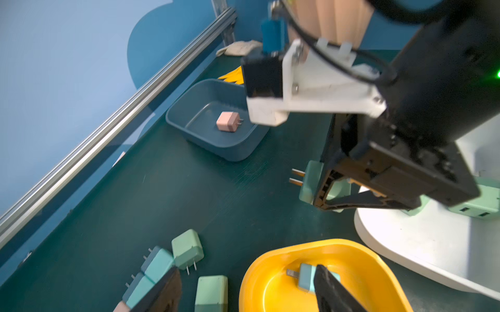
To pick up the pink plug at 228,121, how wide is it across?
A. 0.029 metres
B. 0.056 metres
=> B. 0.056 metres
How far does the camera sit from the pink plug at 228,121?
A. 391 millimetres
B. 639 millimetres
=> A. 391 millimetres
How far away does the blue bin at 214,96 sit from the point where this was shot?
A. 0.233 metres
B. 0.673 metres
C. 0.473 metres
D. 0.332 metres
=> C. 0.473 metres
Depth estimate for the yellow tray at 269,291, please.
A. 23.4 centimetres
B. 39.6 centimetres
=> A. 23.4 centimetres
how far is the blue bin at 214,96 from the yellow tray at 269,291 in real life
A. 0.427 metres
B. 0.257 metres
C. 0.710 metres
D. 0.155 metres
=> A. 0.427 metres
